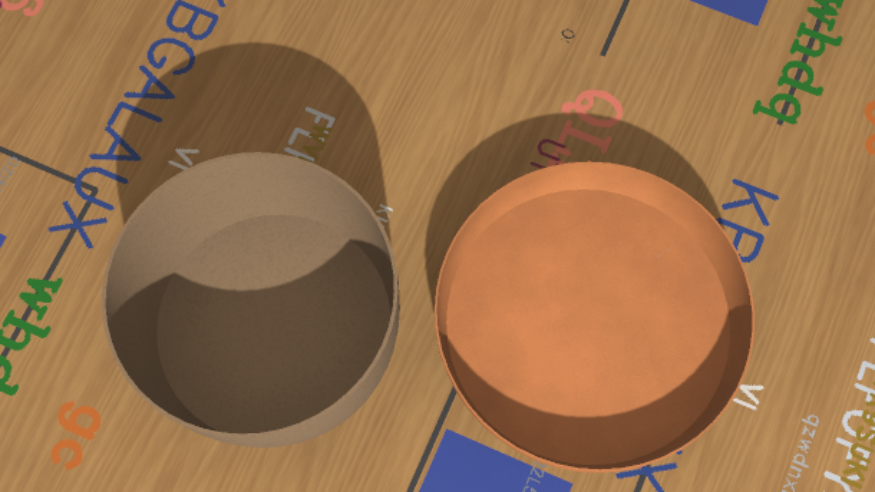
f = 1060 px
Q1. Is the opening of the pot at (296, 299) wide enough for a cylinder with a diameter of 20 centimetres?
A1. nope

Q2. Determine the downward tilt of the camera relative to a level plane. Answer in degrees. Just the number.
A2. 72

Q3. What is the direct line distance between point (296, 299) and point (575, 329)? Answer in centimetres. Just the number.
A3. 13

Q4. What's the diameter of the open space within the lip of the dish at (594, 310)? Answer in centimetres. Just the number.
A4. 14

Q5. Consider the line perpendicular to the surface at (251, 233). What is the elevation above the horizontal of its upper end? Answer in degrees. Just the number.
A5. 90

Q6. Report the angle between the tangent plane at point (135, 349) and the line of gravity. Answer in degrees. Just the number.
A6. 4

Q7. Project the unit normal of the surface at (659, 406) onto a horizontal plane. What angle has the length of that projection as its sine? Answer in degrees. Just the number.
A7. 0

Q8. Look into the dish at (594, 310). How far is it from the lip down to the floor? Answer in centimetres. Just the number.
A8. 2

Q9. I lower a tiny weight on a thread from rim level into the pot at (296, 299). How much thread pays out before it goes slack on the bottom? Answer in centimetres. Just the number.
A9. 6

